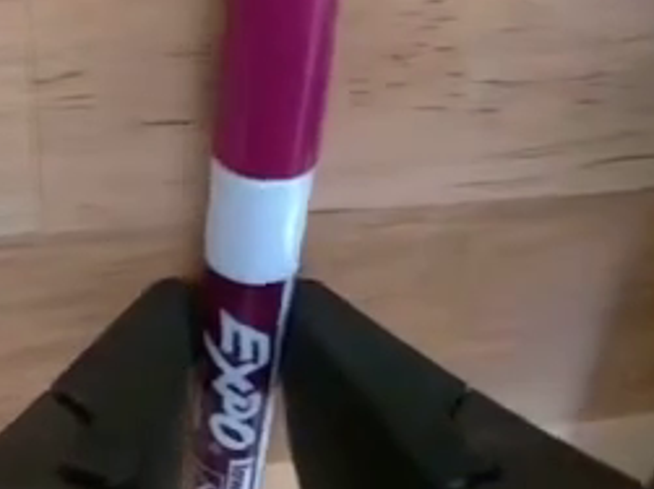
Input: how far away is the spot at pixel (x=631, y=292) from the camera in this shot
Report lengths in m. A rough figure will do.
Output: 0.13 metres.
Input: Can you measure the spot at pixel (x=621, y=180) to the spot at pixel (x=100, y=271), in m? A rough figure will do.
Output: They're about 0.07 metres apart.
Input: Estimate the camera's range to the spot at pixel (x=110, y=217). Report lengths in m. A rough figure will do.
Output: I'd say 0.09 metres.
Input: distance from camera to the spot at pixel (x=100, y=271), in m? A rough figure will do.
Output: Estimated at 0.09 metres.
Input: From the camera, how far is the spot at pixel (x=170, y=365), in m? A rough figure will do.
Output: I'd say 0.08 metres.
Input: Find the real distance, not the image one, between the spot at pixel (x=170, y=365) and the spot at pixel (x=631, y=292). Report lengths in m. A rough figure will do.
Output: 0.07 metres or so.
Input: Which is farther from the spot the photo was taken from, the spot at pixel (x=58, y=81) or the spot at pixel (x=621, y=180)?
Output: The spot at pixel (x=621, y=180) is more distant.
